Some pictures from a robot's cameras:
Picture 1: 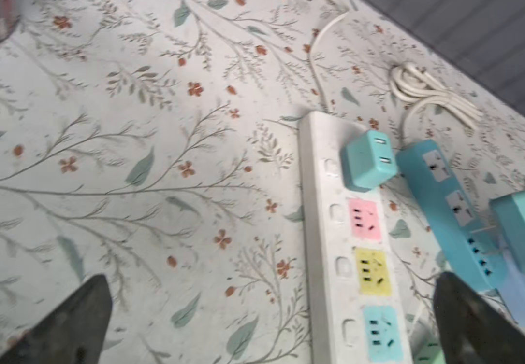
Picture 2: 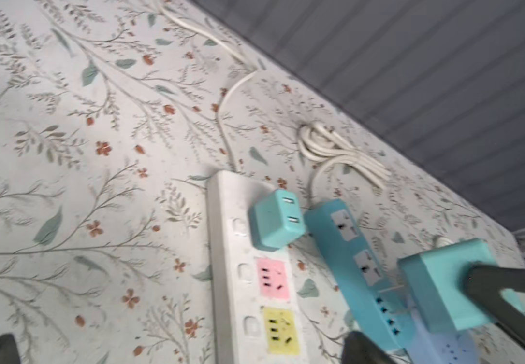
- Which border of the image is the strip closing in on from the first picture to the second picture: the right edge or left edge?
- Left edge
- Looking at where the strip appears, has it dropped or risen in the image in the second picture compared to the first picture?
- Dropped
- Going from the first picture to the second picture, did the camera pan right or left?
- Right
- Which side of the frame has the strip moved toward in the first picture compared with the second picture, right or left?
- Right
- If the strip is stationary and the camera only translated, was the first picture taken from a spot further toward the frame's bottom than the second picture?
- Yes
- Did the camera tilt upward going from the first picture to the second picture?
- Yes
